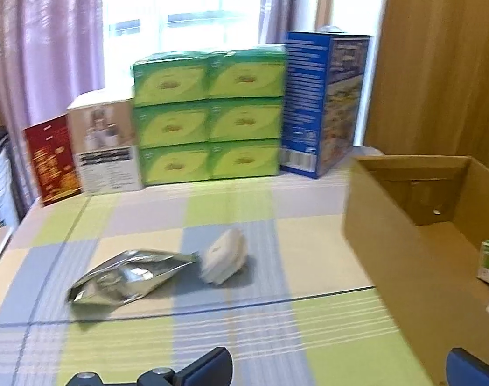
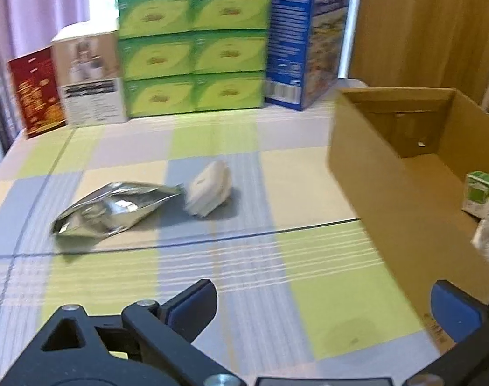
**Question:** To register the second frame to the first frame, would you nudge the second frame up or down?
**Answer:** down

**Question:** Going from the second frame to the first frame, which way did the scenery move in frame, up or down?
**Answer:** down

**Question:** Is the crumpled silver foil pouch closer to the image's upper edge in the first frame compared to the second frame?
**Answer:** no

